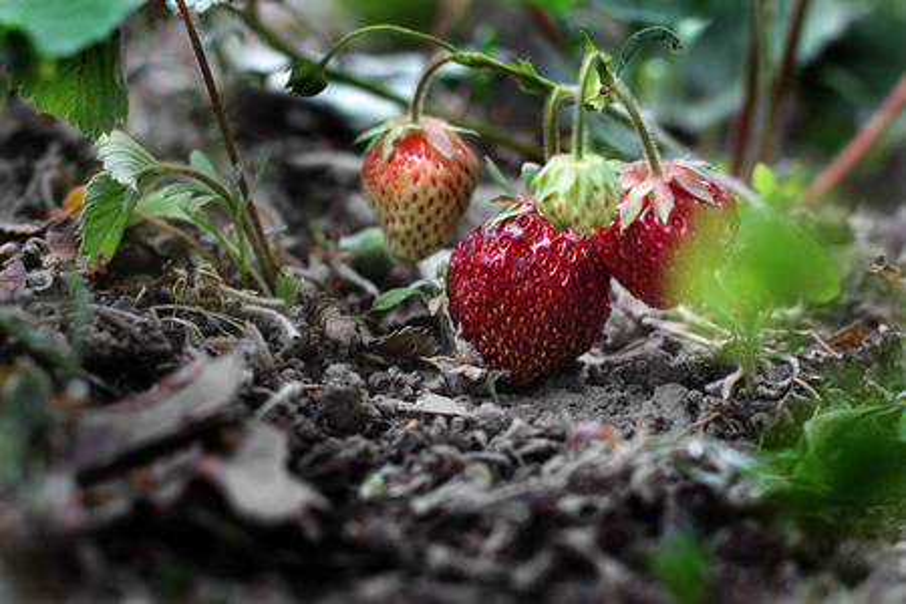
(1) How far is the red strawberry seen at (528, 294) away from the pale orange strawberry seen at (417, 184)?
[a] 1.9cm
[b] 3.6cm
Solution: b
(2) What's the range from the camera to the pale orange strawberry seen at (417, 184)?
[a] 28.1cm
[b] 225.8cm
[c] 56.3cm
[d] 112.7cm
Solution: a
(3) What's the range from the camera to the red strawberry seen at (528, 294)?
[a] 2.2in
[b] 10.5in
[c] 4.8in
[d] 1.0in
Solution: b
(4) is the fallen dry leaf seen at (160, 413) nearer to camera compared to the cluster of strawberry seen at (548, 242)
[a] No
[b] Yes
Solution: b
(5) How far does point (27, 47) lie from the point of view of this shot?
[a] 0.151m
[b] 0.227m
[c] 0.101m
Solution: b
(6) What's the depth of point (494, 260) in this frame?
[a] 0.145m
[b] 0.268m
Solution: b
